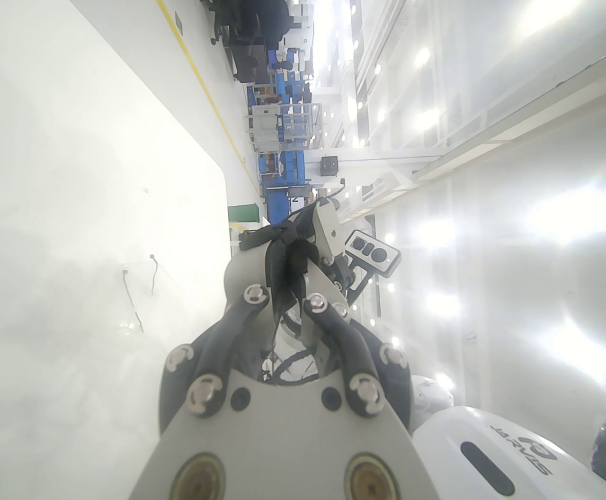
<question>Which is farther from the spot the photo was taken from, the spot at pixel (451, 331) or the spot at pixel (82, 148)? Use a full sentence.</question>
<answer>For the spot at pixel (451, 331) versus the spot at pixel (82, 148), the deeper object is the spot at pixel (451, 331).</answer>
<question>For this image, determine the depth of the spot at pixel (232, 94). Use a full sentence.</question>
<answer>From where the picture was taken, the spot at pixel (232, 94) is about 3.84 meters away.</answer>
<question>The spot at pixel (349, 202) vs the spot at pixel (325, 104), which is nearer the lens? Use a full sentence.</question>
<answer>The nearer to the camera, of the spot at pixel (349, 202) and the spot at pixel (325, 104), is the spot at pixel (325, 104).</answer>
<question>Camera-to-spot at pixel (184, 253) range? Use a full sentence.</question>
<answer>The camera depth at the spot at pixel (184, 253) is 0.46 meters.</answer>
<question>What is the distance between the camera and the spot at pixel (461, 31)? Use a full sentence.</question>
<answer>In this image, the depth of the spot at pixel (461, 31) is roughly 4.34 meters.</answer>
